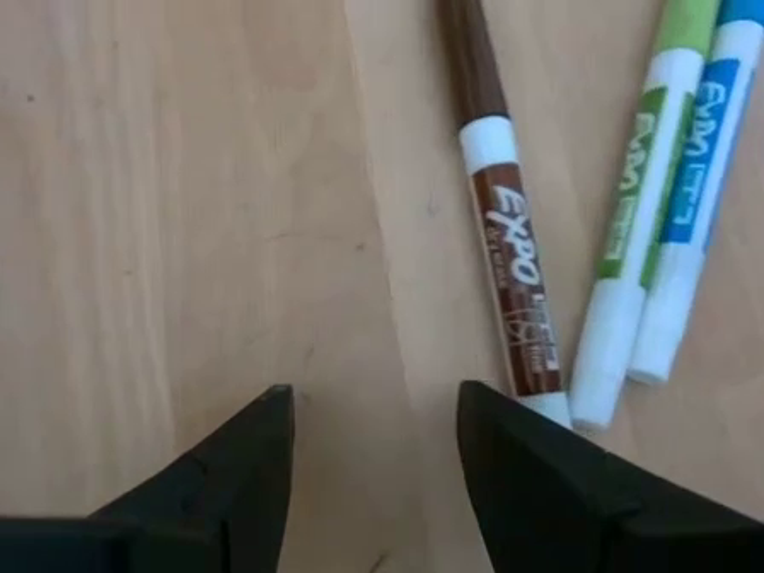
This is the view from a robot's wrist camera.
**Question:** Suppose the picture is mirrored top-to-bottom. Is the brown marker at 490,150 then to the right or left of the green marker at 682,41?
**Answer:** left

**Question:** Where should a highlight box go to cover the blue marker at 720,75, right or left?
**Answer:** right

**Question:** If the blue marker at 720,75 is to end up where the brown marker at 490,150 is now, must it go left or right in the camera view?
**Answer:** left

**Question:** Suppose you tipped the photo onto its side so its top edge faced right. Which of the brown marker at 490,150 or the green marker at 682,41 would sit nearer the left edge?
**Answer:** the brown marker

